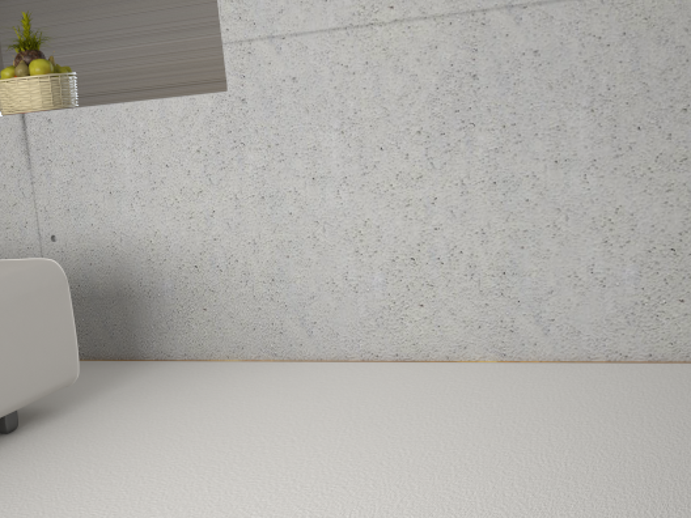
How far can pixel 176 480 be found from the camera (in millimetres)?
3107

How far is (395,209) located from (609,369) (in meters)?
0.90

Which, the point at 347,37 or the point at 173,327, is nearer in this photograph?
the point at 347,37

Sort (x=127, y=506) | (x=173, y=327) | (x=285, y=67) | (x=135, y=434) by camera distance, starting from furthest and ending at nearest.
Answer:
1. (x=173, y=327)
2. (x=285, y=67)
3. (x=135, y=434)
4. (x=127, y=506)

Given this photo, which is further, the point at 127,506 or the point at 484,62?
the point at 484,62

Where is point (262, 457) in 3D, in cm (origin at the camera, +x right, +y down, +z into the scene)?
(-23, 55, 323)

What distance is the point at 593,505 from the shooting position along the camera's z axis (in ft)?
8.71

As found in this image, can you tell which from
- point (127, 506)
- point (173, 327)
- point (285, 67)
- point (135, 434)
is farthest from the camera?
point (173, 327)

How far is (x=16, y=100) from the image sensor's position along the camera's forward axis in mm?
4903

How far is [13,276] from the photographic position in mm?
3666

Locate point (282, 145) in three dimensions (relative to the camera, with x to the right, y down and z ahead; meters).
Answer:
(-0.23, -0.41, 4.16)

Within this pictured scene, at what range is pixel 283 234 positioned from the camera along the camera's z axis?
4227 millimetres

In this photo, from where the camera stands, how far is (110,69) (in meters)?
9.17

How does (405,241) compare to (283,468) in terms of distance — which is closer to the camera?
(283,468)

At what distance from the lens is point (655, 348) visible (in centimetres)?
378

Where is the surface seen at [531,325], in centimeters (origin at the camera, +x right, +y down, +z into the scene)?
(63, 22, 393)

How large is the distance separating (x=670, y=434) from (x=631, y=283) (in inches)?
31.4

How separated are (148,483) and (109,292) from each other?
1.59 metres

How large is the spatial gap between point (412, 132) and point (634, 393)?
115 centimetres

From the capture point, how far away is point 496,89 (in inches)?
150

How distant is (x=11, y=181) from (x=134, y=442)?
1.64 meters

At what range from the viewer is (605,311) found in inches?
150

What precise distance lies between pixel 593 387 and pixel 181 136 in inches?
70.1
